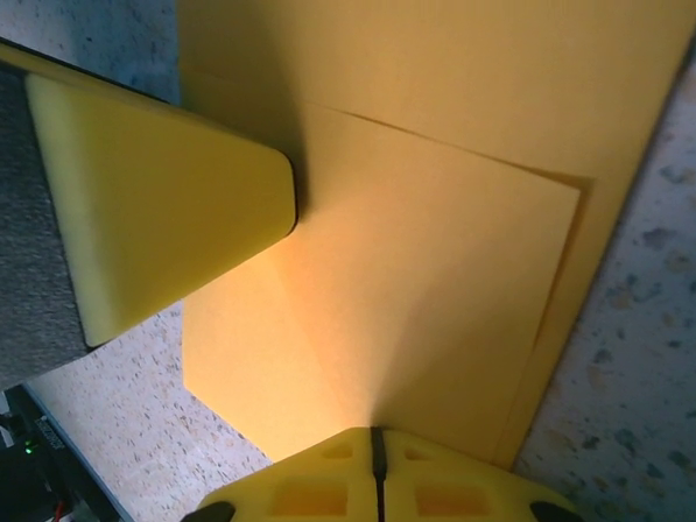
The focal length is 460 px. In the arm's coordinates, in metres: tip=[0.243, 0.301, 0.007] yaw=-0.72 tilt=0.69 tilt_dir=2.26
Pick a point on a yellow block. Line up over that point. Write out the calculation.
Yellow block: pixel (167, 198)
Where the gripper would land: (384, 451)
Offset right in the image ≈ -0.017 m
Offset up in the image ≈ 0.054 m
Image right, in the arm's axes = (cos(yaw), sin(yaw)) = (cos(-0.72), sin(-0.72)) = (0.752, -0.659)
Image up, in the arm's axes = (-sin(yaw), cos(yaw)) = (0.659, 0.752)
Move = offset right * image right + offset up * image up = -0.017 * (0.752, -0.659) + 0.054 * (0.659, 0.752) = (0.023, 0.052) m
Target = tip + move = (0.243, 0.301) + (0.023, 0.052) = (0.266, 0.353) m
Length of the move = sqrt(0.023^2 + 0.052^2) = 0.057 m
Lined up before the move (within 0.02 m)? 0.057 >= 0.02, so no
